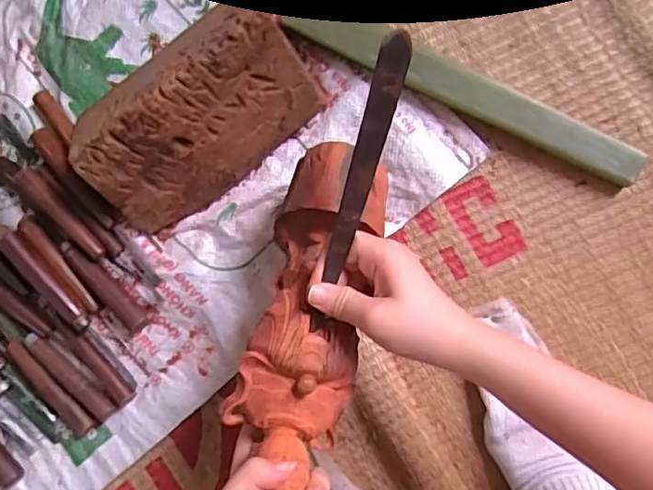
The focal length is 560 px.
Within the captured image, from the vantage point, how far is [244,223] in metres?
0.518

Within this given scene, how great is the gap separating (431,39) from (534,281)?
0.752ft

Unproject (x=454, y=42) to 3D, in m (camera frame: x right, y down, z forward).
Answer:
(0.112, -0.177, 0.489)

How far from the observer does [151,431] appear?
535mm

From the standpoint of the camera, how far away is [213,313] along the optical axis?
0.522 meters

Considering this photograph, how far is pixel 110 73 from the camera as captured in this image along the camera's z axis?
1.738 feet

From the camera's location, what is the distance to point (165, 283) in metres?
0.535

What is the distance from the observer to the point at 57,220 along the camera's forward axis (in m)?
0.519

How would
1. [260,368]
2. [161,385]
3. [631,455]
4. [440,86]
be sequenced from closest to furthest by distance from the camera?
1. [631,455]
2. [260,368]
3. [440,86]
4. [161,385]

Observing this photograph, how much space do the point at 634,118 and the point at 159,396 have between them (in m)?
0.492

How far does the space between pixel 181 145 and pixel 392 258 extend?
228 millimetres

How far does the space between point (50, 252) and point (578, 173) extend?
483 millimetres

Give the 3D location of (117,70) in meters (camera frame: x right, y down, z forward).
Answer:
(-0.194, -0.162, 0.530)

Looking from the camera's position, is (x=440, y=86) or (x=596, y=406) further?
(x=440, y=86)

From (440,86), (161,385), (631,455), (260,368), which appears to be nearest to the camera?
(631,455)

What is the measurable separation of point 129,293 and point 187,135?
16.4cm

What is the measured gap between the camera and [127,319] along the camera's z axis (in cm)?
53.6

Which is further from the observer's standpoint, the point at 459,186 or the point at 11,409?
the point at 11,409

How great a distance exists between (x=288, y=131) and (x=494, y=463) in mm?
346

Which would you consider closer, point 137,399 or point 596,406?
point 596,406

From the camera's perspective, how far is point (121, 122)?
0.462 m

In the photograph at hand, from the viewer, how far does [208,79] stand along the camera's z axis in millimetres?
456

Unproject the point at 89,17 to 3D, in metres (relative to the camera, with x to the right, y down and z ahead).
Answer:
(-0.217, -0.209, 0.523)
